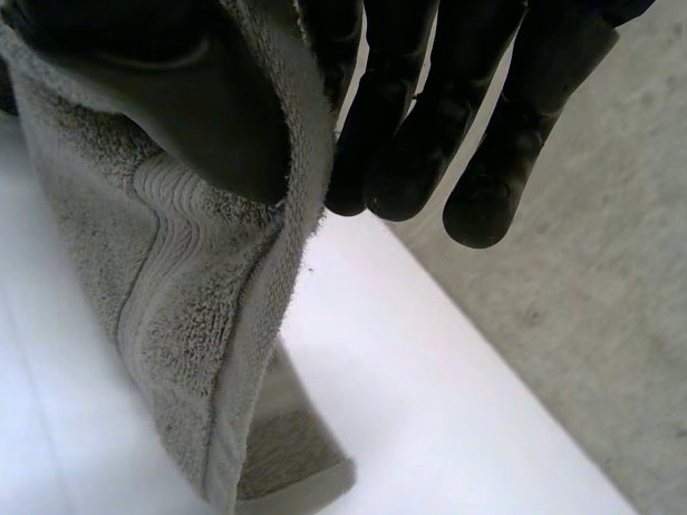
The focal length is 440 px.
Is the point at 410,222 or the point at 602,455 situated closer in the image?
the point at 602,455

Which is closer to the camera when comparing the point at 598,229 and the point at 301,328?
the point at 301,328

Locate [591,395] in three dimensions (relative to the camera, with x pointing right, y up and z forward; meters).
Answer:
(0.317, -0.176, 0.562)

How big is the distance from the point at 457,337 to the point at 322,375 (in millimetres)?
268

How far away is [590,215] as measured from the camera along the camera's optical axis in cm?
55.5

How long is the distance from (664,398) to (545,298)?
0.170m

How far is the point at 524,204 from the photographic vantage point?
60.3 centimetres

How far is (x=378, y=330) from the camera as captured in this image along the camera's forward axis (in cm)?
47.9

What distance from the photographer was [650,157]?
1.692ft

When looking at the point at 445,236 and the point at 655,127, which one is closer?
the point at 655,127

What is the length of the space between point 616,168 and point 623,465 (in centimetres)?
36.6

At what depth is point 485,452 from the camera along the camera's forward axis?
1.434ft

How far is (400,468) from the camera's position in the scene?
1.169 feet

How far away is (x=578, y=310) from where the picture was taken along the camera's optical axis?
568mm

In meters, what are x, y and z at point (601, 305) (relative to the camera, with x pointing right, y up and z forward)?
(0.324, -0.061, 0.551)

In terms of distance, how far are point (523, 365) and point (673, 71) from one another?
400 mm

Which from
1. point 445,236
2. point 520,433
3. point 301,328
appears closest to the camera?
point 301,328

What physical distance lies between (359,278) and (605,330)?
12.42 inches

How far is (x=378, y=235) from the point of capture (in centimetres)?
67.1

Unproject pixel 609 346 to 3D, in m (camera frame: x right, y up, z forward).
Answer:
(0.332, -0.111, 0.548)

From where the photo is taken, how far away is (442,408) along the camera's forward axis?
447mm

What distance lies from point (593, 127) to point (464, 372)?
347 mm

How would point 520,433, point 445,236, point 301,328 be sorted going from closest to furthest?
1. point 301,328
2. point 520,433
3. point 445,236
